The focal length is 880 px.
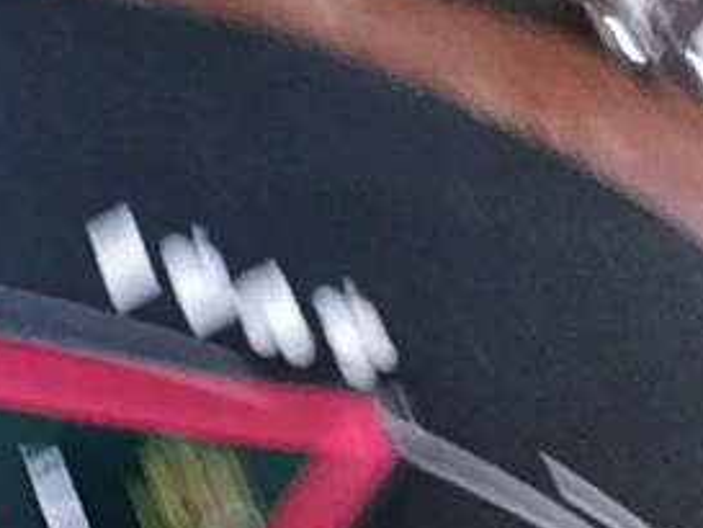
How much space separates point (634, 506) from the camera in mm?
124

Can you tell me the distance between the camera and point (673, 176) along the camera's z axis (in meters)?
0.142

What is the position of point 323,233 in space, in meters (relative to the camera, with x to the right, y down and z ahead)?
(-0.004, -0.004, 0.122)

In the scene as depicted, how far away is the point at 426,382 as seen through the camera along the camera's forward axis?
0.120m

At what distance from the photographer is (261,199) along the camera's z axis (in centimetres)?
12.1

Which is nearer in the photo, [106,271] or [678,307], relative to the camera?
[106,271]

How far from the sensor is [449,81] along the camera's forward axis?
13.6 centimetres

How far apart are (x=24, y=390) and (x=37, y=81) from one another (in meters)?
0.046

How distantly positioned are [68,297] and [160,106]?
0.031 meters

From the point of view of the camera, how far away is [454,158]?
0.430ft

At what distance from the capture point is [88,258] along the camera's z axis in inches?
4.43

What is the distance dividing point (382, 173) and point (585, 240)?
0.112 feet

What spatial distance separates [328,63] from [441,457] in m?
0.060

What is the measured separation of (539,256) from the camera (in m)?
0.130

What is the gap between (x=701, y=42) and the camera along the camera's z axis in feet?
0.405

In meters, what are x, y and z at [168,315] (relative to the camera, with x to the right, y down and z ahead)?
(-0.024, 0.007, 0.113)

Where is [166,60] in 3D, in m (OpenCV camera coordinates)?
(-0.027, -0.030, 0.123)

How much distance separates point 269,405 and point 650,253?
68mm

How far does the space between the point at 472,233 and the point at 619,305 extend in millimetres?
27

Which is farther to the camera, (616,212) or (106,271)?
(616,212)
